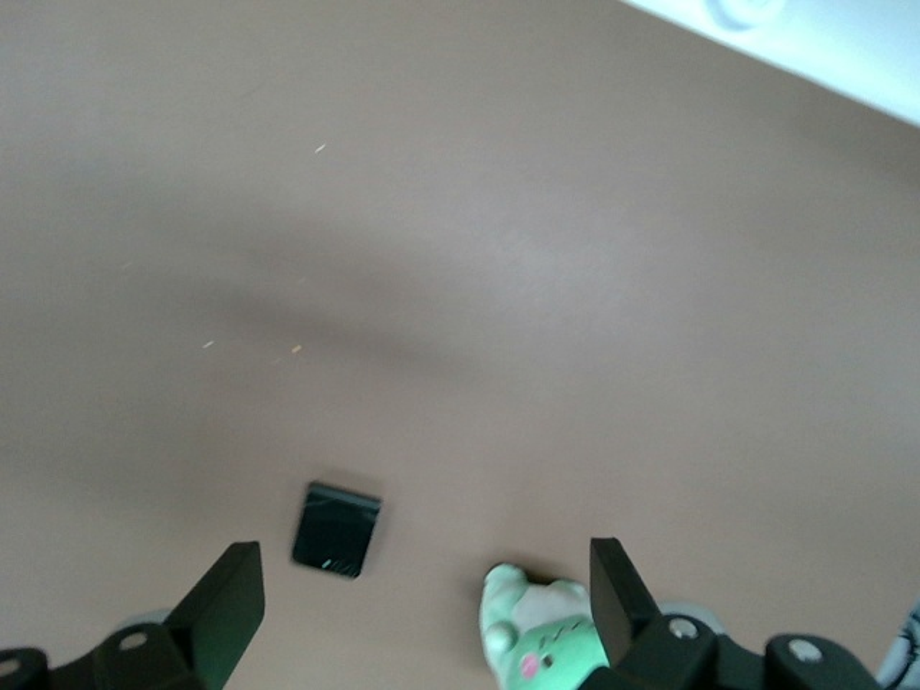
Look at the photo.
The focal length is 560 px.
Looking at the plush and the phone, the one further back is the phone.
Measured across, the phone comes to 0.07m.
